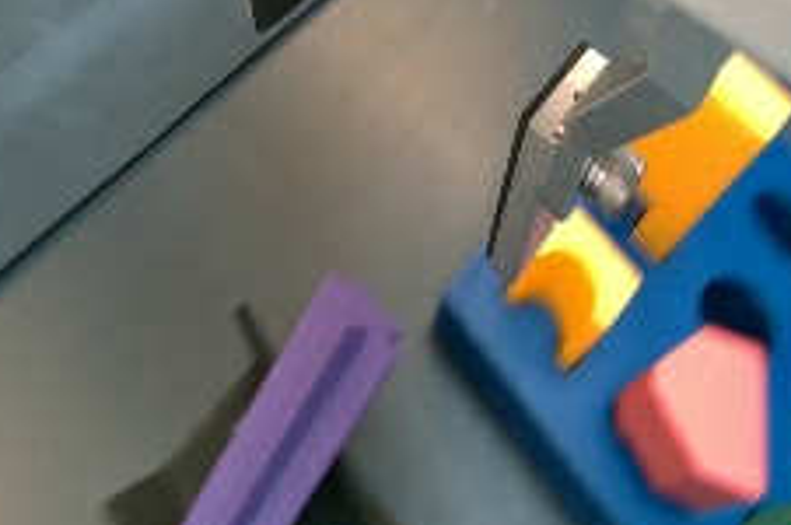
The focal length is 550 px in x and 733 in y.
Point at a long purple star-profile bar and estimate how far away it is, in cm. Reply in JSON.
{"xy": [344, 344], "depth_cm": 23.5}
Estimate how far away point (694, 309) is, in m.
0.316
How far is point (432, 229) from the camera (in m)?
0.388
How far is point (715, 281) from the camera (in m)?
0.328
